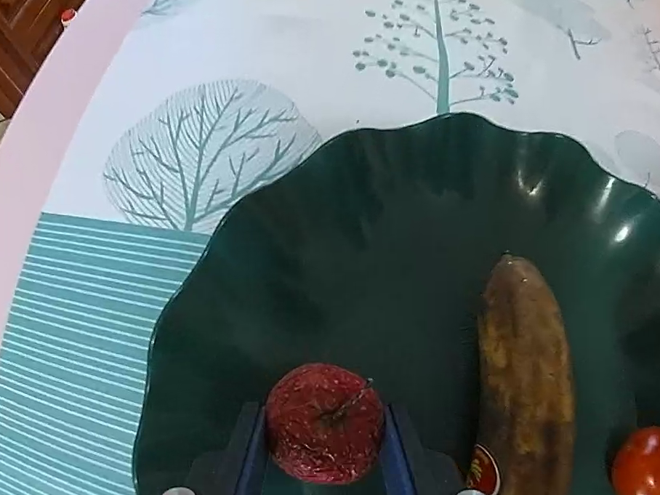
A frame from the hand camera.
1. From the camera's view, is the claim 'the red tomato at pixel (653, 465) is not right of the dark red apple' mistaken?
Yes
2. Someone faces the lens and wants the dark red apple. Starting from the red tomato at pixel (653, 465), which way should they reach, their right or left?
Right
